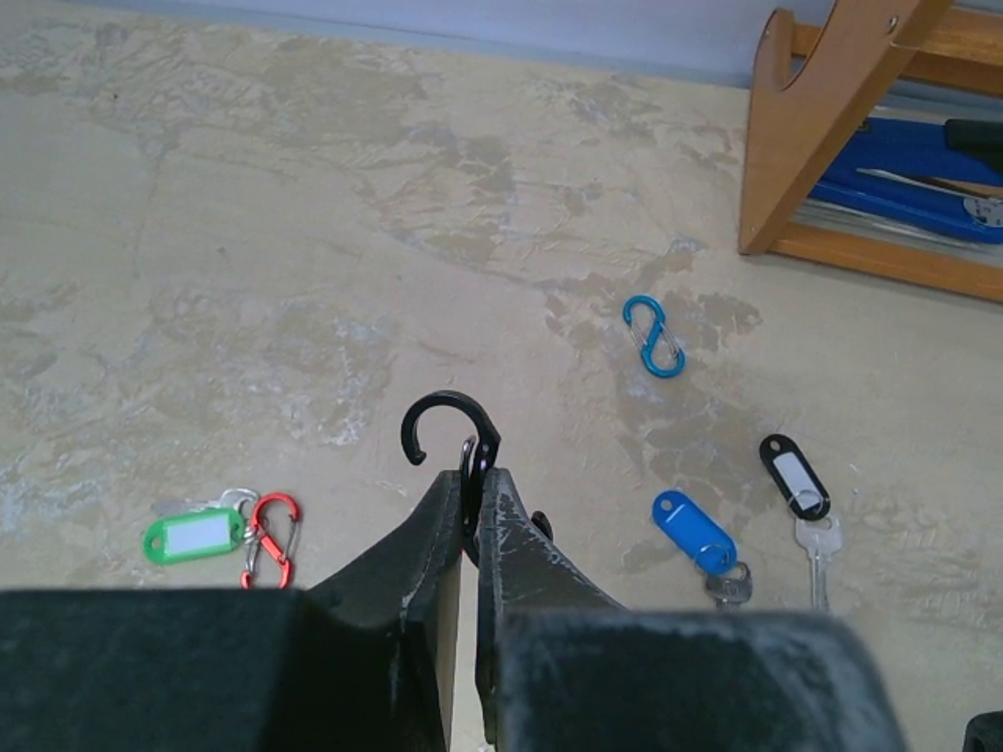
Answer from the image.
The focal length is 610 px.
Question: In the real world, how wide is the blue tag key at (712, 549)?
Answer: The blue tag key at (712, 549) has a width of 21 mm.

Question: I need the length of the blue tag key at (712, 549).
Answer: The length of the blue tag key at (712, 549) is about 49 mm.

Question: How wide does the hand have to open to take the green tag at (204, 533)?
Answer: To fit around the green tag at (204, 533), the fingers should spread 22 mm.

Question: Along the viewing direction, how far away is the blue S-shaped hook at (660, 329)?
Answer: Looking through the camera, the blue S-shaped hook at (660, 329) is about 349 mm away.

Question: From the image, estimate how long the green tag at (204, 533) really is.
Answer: The longest side of the green tag at (204, 533) is approximately 50 mm.

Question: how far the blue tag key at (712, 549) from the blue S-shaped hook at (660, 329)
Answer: Measured in 3D, the distance from the blue tag key at (712, 549) to the blue S-shaped hook at (660, 329) is 123 mm.

